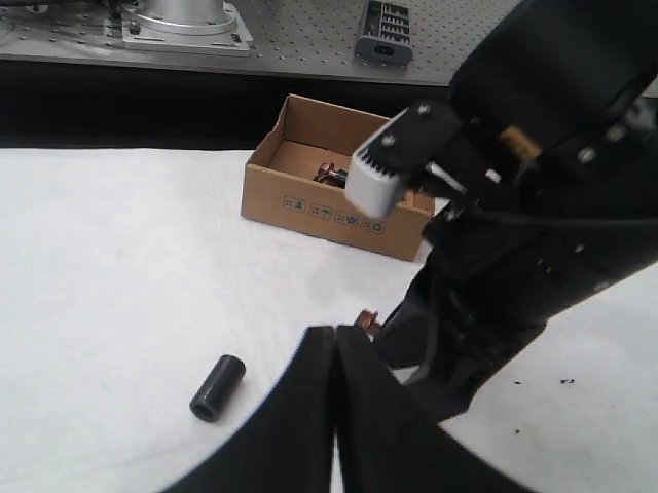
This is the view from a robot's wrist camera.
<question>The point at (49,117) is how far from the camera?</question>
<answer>roughly 47.9 cm</answer>
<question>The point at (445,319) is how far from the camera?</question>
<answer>roughly 21.0 cm</answer>
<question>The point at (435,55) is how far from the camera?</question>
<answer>roughly 65.8 cm</answer>
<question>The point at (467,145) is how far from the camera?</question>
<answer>roughly 20.2 cm</answer>
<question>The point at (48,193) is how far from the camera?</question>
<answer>roughly 39.3 cm</answer>
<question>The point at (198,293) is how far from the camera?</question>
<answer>roughly 34.3 cm</answer>
